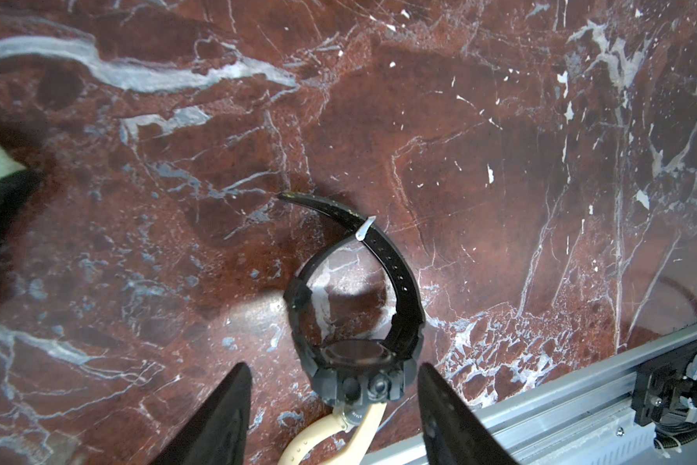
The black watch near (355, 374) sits 2.6 cm from the gripper's fingertips.
